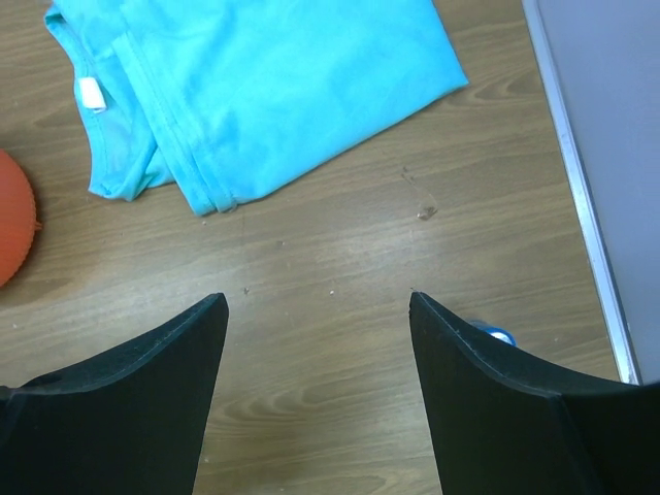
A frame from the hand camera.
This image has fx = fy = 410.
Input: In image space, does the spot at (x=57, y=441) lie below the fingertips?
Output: yes
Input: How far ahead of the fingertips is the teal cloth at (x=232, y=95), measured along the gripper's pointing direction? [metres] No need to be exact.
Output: 0.24 m
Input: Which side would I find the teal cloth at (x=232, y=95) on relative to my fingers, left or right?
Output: left
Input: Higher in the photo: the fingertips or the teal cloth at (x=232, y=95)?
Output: the teal cloth at (x=232, y=95)
